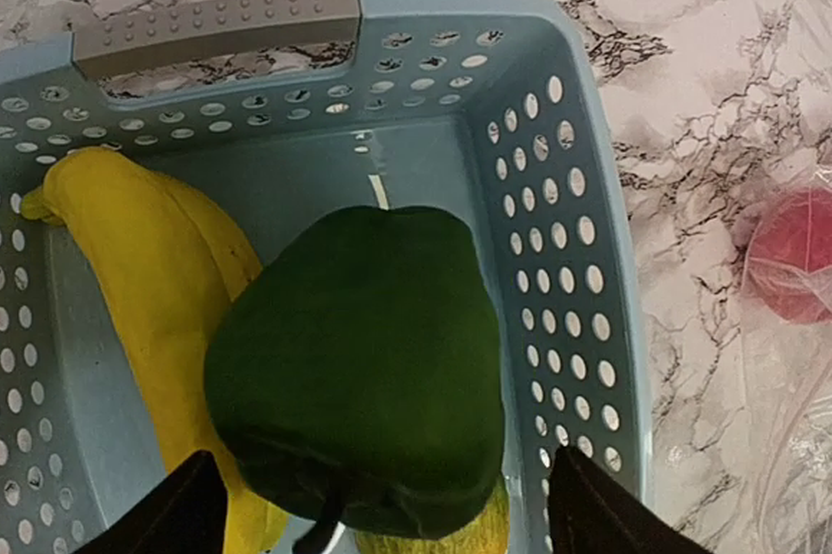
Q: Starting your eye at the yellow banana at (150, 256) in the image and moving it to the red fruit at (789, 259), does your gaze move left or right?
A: Right.
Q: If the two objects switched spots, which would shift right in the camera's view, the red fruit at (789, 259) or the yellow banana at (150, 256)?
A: The yellow banana.
